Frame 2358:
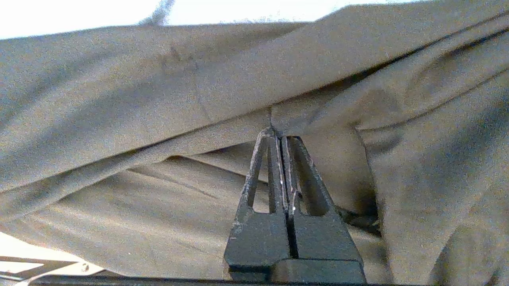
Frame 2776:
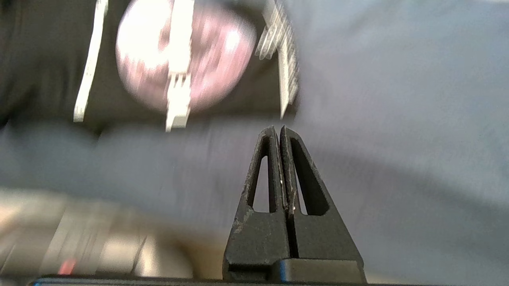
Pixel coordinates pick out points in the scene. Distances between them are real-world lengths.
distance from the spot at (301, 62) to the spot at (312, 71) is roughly 1.7 cm
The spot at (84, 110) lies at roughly 28.1 cm from the camera.
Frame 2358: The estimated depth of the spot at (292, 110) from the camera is 13.0 cm.
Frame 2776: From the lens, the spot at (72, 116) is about 28.2 cm away.
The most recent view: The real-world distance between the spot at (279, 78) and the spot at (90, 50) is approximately 23.1 cm.
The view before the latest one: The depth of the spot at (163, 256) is 16.6 cm.
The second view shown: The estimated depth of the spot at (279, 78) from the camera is 28.7 cm.
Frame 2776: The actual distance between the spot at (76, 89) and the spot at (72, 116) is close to 3.2 cm.
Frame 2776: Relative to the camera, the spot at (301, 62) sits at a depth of 30.1 cm.
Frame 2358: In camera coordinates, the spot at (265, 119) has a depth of 13.3 cm.
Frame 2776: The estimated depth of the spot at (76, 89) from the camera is 28.9 cm.
